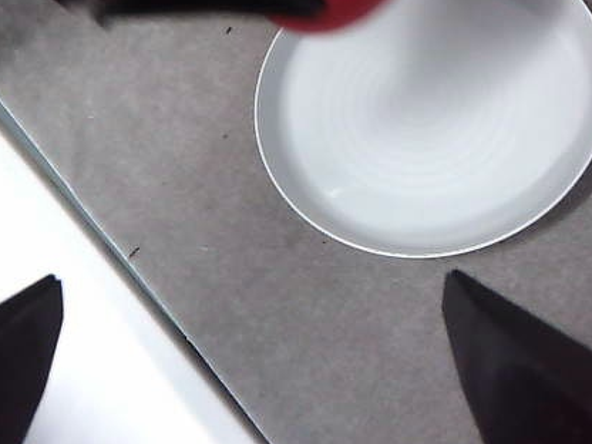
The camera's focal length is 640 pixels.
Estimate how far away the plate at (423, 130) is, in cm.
33.0
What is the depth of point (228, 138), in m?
0.401
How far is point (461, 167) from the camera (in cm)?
33.6
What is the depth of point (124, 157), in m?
0.426
